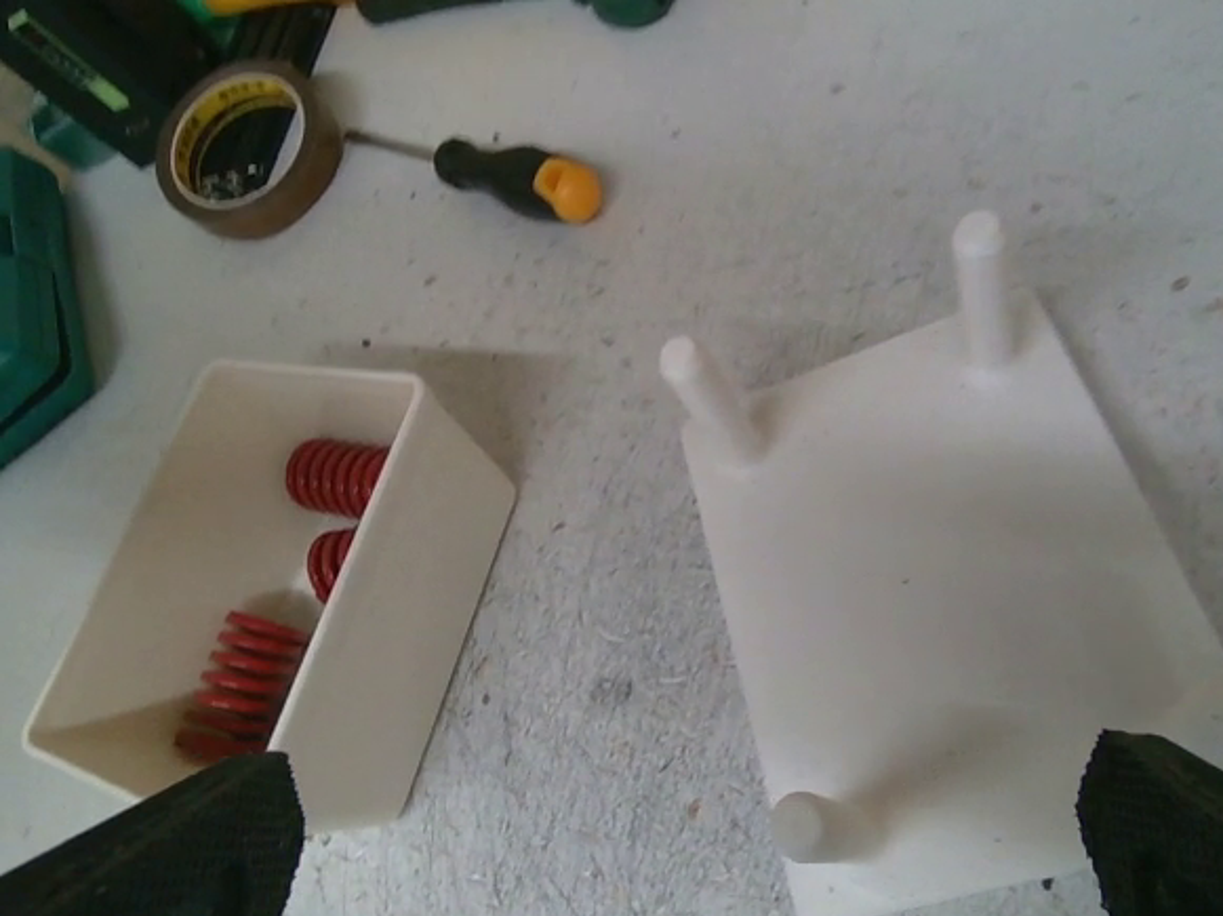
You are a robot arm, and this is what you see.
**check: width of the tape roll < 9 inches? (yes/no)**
yes

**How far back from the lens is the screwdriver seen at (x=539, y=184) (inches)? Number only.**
13.2

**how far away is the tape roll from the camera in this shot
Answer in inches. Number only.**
16.7

